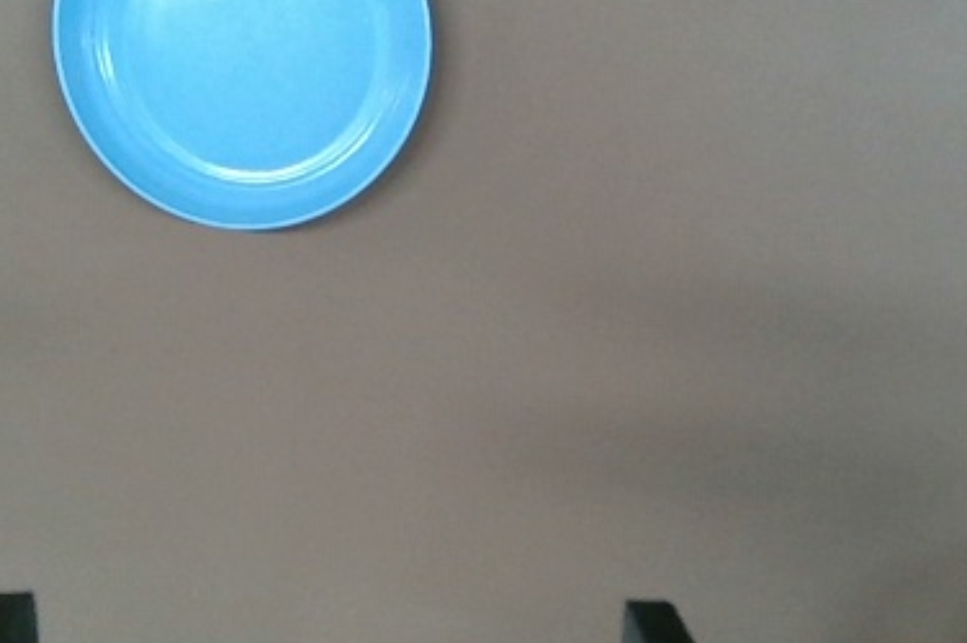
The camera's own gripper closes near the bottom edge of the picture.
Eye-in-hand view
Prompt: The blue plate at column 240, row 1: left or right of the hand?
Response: Should be left.

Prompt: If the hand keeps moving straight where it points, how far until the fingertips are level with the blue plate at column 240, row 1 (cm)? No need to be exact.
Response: About 39 centimeters along the axis.

